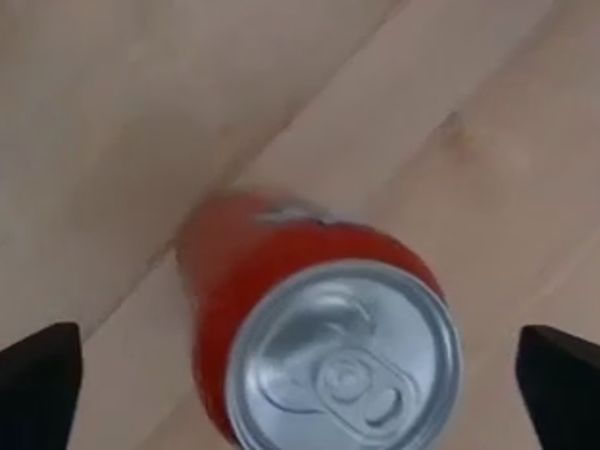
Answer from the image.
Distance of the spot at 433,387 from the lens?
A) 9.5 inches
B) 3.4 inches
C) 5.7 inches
C) 5.7 inches
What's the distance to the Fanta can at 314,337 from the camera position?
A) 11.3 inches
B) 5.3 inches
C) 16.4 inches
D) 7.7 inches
B) 5.3 inches
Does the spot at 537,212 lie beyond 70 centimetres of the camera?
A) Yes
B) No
B) No
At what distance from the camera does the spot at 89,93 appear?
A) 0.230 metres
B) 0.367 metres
A) 0.230 metres
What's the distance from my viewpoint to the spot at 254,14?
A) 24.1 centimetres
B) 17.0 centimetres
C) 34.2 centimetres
A) 24.1 centimetres
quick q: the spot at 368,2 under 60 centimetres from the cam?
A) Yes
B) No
A) Yes
